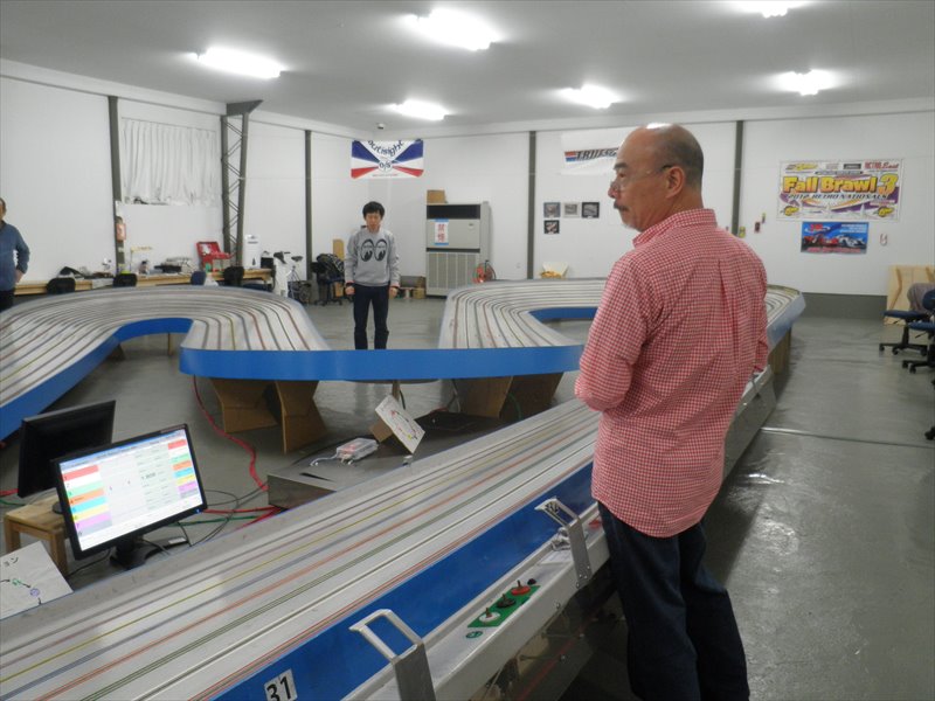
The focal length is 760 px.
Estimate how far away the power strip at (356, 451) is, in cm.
426.8
